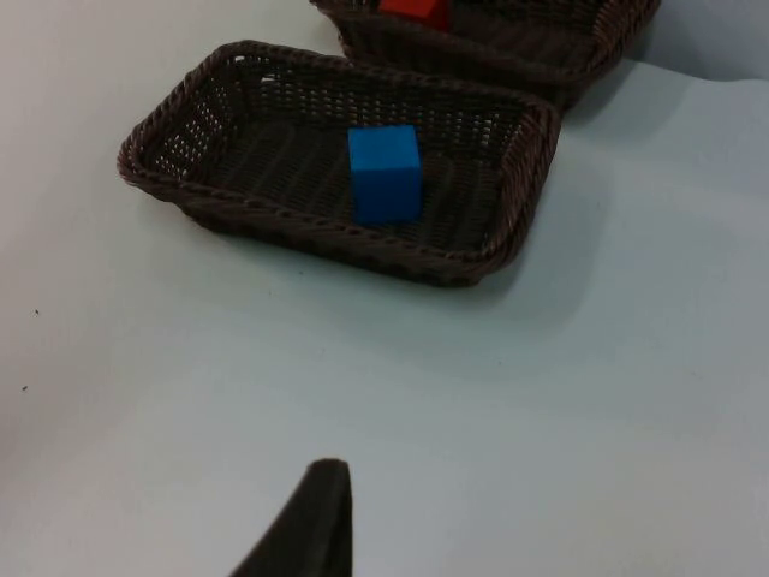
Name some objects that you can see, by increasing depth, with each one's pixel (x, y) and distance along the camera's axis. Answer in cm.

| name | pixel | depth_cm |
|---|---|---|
| blue cube | [385, 162] | 51.1 |
| dark brown wicker basket | [252, 141] | 61.2 |
| dark brown wicker basket | [550, 49] | 69.7 |

